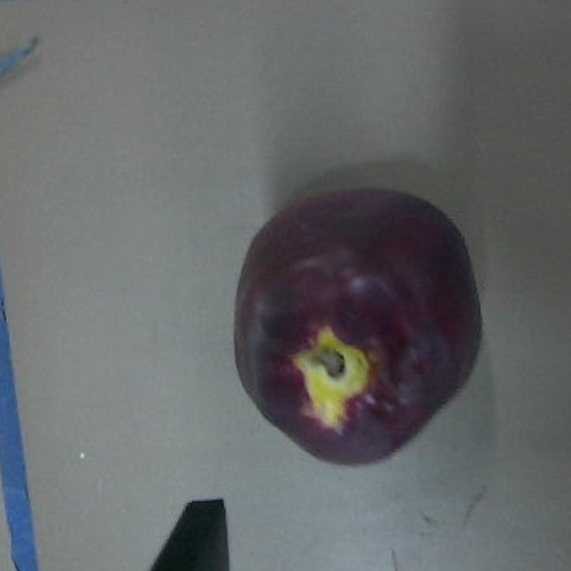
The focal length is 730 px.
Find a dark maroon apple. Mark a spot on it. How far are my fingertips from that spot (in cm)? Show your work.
Where the fingertips would meet: at (446, 511), depth ≈ 16.0 cm
Dark maroon apple: at (359, 310), depth ≈ 20.0 cm
Forward = object depth - fingertip depth = 20.0 - 16.0 = 4.0 cm
Right of the fingertips ≈ -2.1 cm
Down from the fingertips ≈ -4.1 cm
Total distance = √(forward² + right² + down²) = √(4.0² + (-2.1)² + (-4.1)²) = 6.1 cm
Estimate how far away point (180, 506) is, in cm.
26.7
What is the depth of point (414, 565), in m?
0.268
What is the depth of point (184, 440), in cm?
26.2
